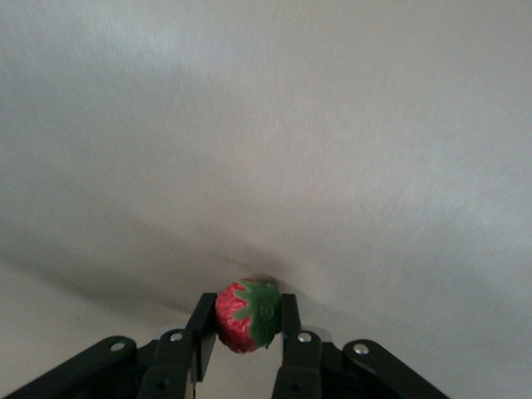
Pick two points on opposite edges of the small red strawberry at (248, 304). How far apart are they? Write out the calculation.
Real size ≈ 3.1 cm
Edge pixels: (248, 279), (248, 352)
Apparent size = 352 − 279 = 73 px
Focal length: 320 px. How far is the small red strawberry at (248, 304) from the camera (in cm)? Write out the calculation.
Distance from the camera = focal length × real size / apparent size = 320 × 3.1 / 73 = 13.6 cm
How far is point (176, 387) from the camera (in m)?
0.086
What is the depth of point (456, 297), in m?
0.165
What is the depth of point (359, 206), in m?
0.156
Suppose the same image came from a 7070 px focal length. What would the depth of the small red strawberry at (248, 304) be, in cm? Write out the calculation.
Distance from the camera = focal length × real size / apparent size = 7070 × 3.1 / 73 = 300.2 cm
